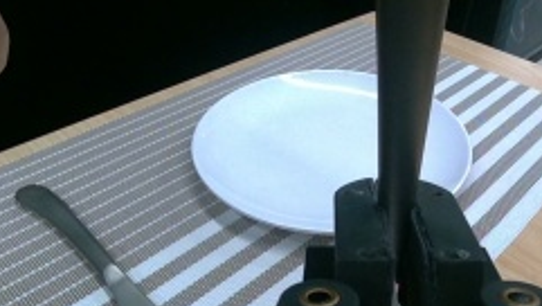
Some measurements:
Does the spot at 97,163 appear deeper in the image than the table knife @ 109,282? Yes.
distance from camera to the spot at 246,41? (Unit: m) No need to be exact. 1.32 metres.
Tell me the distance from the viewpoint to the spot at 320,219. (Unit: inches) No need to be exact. 12 inches.
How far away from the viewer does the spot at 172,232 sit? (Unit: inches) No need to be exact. 12 inches.
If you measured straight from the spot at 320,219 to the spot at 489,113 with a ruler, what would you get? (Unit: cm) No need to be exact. 21 centimetres.
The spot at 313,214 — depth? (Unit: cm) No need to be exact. 31 centimetres.
